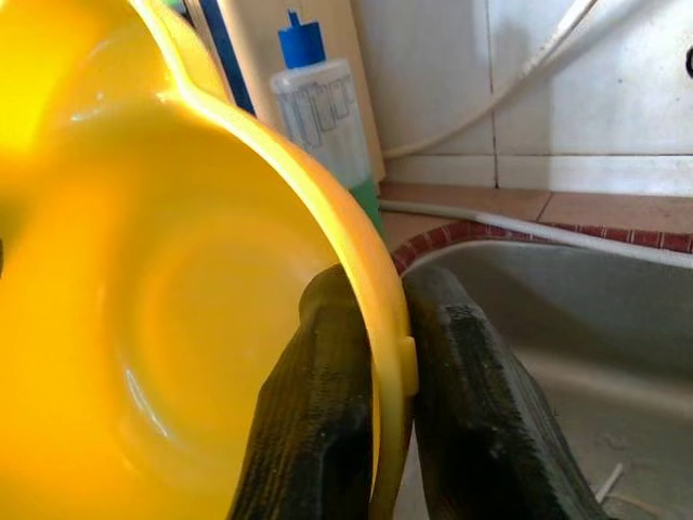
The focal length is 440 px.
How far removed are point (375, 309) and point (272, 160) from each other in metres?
0.027

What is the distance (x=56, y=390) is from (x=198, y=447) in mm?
50

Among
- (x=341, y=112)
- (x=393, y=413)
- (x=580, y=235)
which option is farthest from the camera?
(x=580, y=235)

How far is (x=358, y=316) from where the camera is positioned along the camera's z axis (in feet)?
0.223

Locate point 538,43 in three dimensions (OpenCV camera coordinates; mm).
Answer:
(166, -182, 372)

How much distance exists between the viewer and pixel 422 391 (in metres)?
0.066

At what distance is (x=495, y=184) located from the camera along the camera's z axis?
46.3 centimetres

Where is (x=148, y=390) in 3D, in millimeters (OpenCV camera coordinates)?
(-67, 46, 145)

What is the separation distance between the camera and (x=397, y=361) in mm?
64

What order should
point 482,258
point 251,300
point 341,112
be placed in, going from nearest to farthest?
point 251,300 < point 341,112 < point 482,258

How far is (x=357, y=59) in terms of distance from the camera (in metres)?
0.433

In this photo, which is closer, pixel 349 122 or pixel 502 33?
pixel 349 122

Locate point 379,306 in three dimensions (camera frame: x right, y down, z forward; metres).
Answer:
(0.005, 0.008, 0.065)

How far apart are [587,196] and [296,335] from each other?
41.9 cm

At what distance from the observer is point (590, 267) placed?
0.356 metres

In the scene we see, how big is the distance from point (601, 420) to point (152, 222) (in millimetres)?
410

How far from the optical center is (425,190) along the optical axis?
49.6 centimetres

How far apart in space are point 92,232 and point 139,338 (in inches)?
1.50

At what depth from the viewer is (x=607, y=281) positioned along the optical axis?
35.4 centimetres

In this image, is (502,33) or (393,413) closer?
(393,413)

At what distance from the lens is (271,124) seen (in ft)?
1.125

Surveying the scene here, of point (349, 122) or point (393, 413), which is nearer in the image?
point (393, 413)

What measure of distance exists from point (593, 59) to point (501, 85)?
0.077 m
